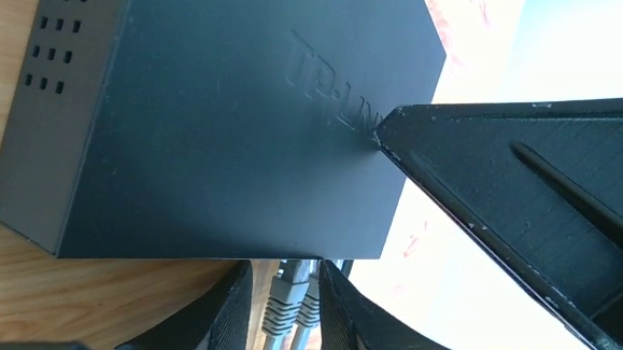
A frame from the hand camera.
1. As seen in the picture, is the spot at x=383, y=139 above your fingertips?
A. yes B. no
A. yes
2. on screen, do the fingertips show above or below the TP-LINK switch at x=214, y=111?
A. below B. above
A. below
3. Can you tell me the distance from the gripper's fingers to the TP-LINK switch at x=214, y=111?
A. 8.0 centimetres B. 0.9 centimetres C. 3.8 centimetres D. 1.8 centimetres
A. 8.0 centimetres
